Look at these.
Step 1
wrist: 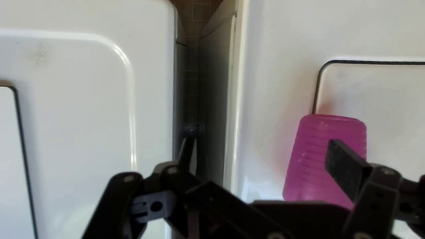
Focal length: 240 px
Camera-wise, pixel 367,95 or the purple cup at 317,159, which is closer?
the purple cup at 317,159
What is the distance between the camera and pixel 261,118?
25.2 centimetres
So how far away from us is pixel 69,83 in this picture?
22.4 centimetres
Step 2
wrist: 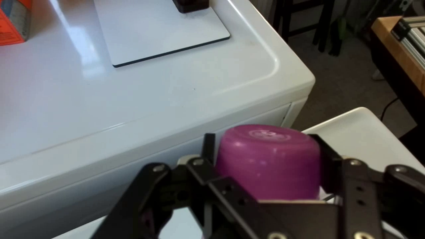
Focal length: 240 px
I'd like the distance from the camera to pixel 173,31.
42.0 centimetres
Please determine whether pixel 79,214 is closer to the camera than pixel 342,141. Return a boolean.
false
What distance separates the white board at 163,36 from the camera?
41.1 centimetres
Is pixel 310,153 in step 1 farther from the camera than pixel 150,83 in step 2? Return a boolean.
false
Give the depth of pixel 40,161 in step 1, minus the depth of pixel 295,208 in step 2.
14.8 centimetres
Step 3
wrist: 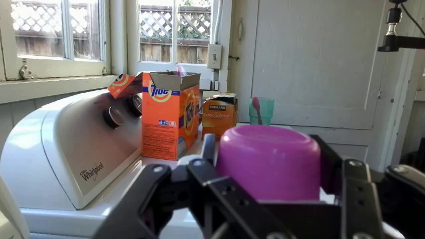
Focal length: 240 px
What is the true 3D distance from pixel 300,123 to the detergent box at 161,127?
88.0 centimetres
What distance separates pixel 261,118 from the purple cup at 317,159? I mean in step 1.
6.6 centimetres
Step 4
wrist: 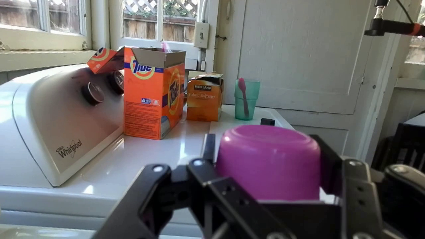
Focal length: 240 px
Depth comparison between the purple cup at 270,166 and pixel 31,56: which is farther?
pixel 31,56
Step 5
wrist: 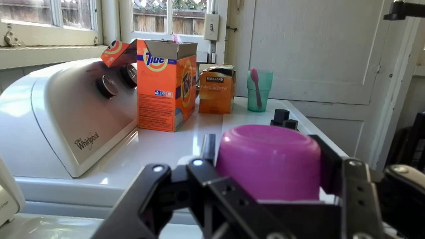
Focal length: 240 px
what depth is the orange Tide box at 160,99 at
59.6 centimetres
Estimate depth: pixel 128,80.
66.9 centimetres
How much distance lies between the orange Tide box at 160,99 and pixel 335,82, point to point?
99.2 centimetres
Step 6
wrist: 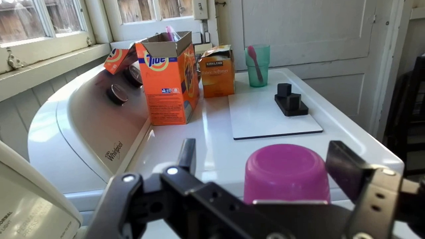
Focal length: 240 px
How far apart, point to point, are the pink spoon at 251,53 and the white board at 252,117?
29.8 centimetres
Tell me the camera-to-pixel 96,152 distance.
42.9 centimetres
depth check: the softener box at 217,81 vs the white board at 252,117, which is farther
the softener box
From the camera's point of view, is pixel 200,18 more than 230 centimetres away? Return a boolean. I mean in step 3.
false
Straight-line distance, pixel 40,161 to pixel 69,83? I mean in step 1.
8.6 centimetres
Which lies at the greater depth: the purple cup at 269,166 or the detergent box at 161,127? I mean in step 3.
the detergent box
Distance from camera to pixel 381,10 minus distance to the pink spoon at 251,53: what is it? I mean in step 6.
33.5 centimetres
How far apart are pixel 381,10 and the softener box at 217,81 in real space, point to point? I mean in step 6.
95.4 centimetres
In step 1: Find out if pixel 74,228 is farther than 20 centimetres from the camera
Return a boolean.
true
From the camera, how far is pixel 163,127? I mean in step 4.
62.0 centimetres
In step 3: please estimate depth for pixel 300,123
127.6 centimetres
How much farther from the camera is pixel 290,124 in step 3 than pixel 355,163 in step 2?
116.0 centimetres
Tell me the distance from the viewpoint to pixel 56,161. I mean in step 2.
29.0 centimetres
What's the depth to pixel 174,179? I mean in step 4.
11.5 centimetres
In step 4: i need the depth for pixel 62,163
39.5 centimetres
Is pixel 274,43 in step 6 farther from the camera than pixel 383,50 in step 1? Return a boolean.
true
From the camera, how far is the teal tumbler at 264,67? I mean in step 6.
86.1 centimetres
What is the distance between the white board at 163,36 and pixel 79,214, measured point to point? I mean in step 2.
31.4 centimetres
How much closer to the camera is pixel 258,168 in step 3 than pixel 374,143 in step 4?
116.6 centimetres
